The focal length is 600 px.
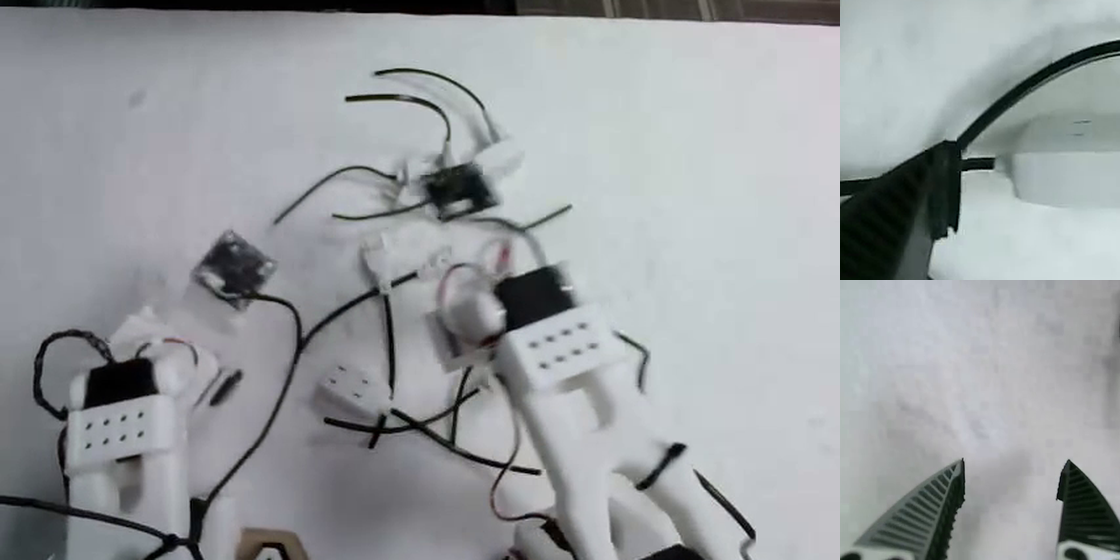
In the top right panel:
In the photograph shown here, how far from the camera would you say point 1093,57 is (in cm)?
18.4

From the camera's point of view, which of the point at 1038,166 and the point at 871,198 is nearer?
the point at 871,198

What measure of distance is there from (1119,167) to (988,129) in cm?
4.7

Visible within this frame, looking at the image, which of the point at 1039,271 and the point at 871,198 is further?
the point at 1039,271

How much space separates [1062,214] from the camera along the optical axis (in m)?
0.205

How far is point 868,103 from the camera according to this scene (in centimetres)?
19.6

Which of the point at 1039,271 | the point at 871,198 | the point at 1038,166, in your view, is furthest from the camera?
the point at 1039,271

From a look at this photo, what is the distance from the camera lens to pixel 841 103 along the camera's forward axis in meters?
0.196

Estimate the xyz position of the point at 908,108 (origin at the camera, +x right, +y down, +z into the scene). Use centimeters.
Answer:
(-2.3, -1.0, 19.6)

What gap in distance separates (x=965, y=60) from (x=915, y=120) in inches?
1.03

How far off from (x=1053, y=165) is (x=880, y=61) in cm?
6.4

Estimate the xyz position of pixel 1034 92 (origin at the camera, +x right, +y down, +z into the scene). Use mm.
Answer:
(18, -15, 192)

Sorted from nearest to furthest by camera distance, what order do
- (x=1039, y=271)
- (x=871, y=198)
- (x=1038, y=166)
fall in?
(x=871, y=198) < (x=1038, y=166) < (x=1039, y=271)

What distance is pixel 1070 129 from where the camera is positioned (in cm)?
18.5

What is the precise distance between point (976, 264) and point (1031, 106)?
0.196 feet

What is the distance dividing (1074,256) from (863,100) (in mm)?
89

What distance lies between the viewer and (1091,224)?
0.206 m

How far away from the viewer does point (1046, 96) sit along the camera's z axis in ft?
0.631

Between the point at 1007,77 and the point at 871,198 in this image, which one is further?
the point at 1007,77

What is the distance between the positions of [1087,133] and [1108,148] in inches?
0.46

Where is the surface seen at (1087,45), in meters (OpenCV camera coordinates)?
(0.034, -0.030, 0.186)

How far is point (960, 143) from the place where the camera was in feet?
0.638

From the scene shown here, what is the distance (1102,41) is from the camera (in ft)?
0.610
